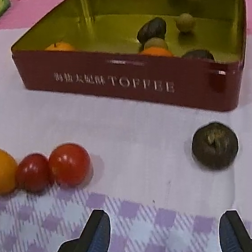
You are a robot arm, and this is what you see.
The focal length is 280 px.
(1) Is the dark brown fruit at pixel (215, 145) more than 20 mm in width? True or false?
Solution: true
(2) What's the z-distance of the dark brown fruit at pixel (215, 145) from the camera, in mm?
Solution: 190 mm
